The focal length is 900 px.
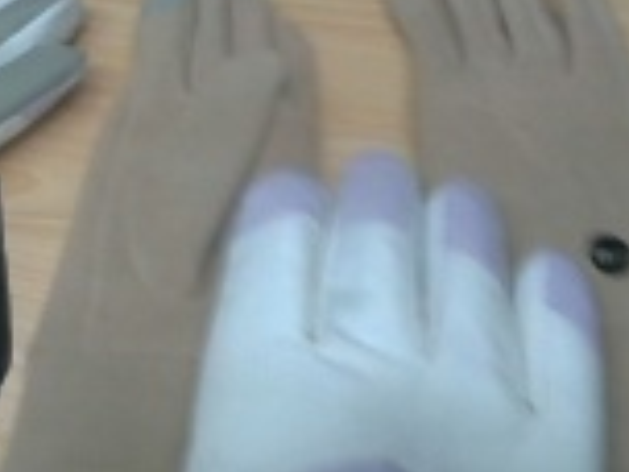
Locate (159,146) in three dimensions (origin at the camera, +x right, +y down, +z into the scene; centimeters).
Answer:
(-5.5, -3.2, 31.8)

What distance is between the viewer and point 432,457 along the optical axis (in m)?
0.22

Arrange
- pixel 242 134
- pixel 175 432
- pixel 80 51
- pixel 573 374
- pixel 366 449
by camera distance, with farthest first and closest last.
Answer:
1. pixel 80 51
2. pixel 242 134
3. pixel 175 432
4. pixel 573 374
5. pixel 366 449

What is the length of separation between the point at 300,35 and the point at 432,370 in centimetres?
19.0

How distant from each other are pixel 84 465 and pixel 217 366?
1.87 inches

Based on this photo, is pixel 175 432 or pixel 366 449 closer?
pixel 366 449

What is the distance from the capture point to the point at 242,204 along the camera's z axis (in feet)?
0.93

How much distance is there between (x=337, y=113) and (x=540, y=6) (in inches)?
3.62

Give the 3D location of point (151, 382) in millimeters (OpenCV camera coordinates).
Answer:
(-49, 43, 268)

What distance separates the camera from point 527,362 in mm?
243

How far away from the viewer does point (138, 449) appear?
25.6 cm

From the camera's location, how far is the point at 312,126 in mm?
343

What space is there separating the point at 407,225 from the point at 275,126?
85mm

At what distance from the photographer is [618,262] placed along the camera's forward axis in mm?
283

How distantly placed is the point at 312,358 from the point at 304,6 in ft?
0.68

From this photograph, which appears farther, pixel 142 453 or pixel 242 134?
pixel 242 134

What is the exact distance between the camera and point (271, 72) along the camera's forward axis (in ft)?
1.08

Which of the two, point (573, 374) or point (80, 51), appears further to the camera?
point (80, 51)

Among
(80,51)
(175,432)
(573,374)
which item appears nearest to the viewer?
(573,374)

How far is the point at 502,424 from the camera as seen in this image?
0.743 ft

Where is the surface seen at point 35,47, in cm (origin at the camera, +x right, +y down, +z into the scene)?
(-11.2, -7.5, 35.2)

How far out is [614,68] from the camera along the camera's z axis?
0.33m
